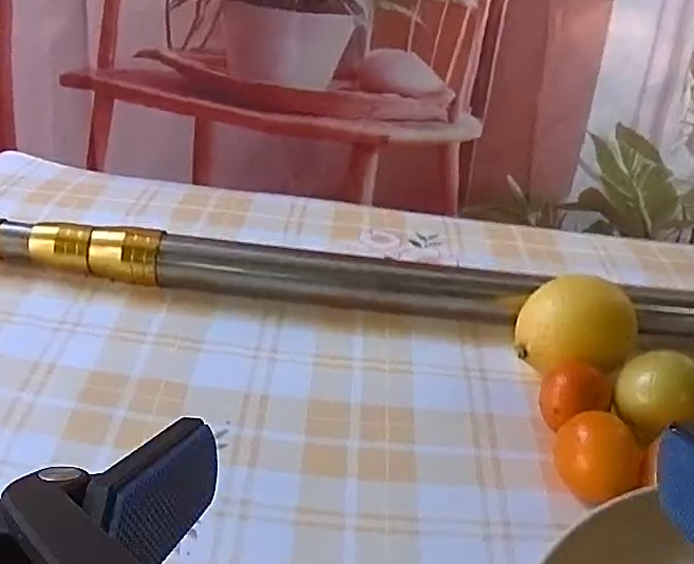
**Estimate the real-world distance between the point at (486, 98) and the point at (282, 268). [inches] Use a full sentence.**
The point at (282, 268) lies at a distance from the point at (486, 98) of about 18.1 inches.

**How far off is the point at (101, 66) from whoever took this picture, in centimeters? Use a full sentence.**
From the viewpoint of this photo, the point at (101, 66) is 82.4 centimeters away.

